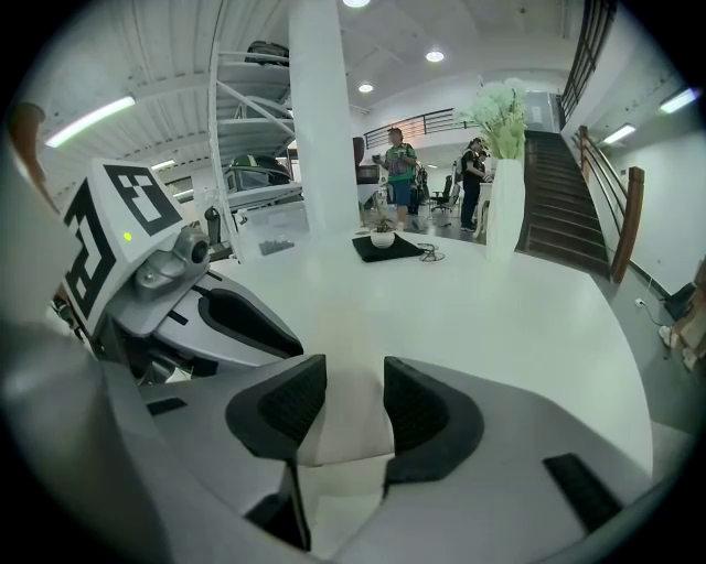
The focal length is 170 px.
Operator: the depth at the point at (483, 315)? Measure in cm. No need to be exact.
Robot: around 18 cm
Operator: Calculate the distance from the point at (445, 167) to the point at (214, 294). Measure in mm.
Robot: around 6457 mm
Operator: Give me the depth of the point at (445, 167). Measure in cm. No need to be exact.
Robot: around 452 cm
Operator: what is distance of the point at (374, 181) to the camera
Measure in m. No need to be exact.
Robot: around 1.57 m
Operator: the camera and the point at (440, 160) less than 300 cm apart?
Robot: no
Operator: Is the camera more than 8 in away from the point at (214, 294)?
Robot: no
